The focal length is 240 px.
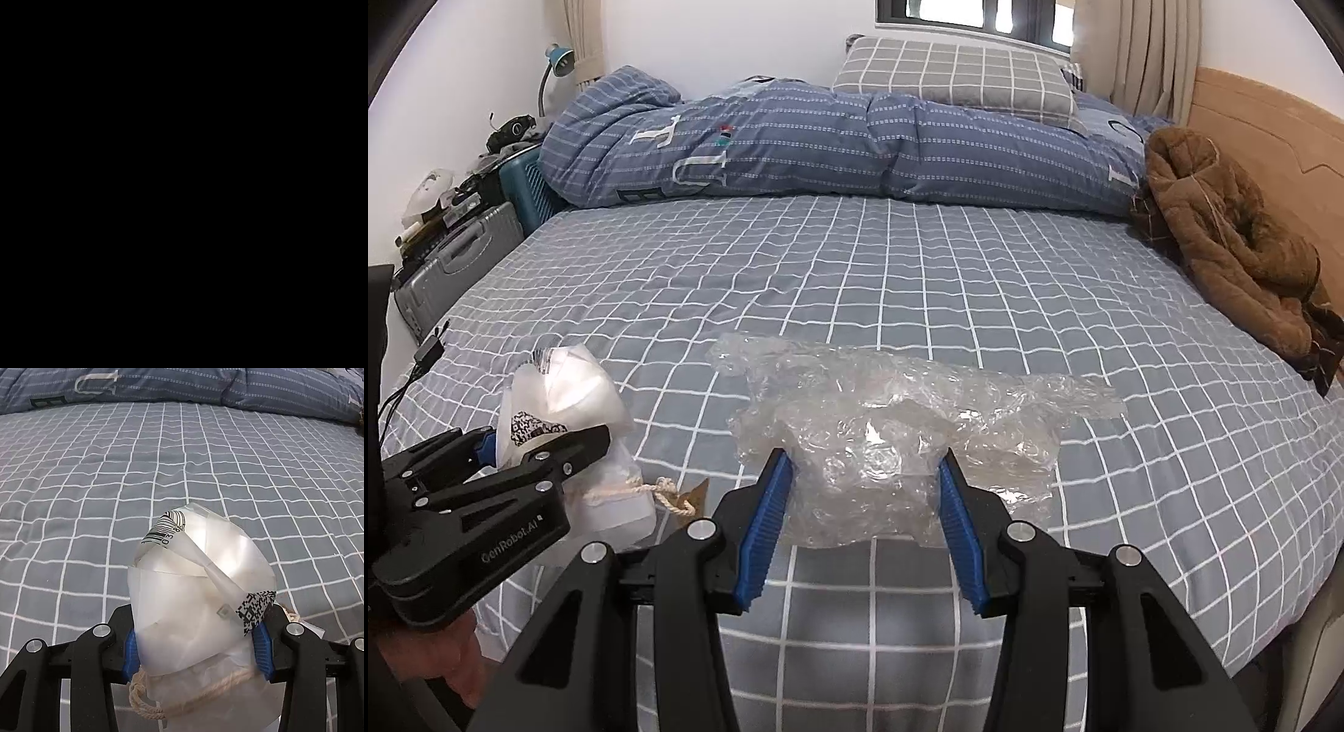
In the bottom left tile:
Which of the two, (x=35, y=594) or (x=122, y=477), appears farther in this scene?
(x=122, y=477)

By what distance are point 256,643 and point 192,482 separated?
30.2 cm

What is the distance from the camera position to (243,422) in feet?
1.887

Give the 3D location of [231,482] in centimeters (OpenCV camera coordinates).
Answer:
(7.9, -10.8, 35.8)

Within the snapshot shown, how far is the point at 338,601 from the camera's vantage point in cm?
22.3

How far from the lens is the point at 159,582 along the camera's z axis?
0.288 feet

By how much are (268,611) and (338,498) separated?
15.03 inches

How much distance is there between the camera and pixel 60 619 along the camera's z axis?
0.202 meters

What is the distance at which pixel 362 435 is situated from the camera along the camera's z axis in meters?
0.661

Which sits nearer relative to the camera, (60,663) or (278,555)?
(60,663)

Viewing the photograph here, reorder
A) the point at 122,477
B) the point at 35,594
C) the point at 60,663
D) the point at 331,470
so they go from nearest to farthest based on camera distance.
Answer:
the point at 60,663 < the point at 35,594 < the point at 122,477 < the point at 331,470

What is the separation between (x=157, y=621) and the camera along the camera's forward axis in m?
0.083

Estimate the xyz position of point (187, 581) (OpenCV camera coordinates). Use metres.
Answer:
(0.002, 0.012, 0.086)

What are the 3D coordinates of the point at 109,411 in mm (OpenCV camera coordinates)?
(-222, -402, 578)

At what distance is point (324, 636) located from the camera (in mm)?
197

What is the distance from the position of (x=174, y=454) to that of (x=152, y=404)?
344 millimetres

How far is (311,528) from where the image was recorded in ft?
0.975

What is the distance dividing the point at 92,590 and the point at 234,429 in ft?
1.675

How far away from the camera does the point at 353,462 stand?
1.540 ft

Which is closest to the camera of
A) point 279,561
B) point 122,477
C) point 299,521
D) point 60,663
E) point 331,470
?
point 60,663

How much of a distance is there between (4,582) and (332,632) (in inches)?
14.25

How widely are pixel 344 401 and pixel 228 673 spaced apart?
99.8cm

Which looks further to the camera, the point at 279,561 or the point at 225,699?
the point at 279,561
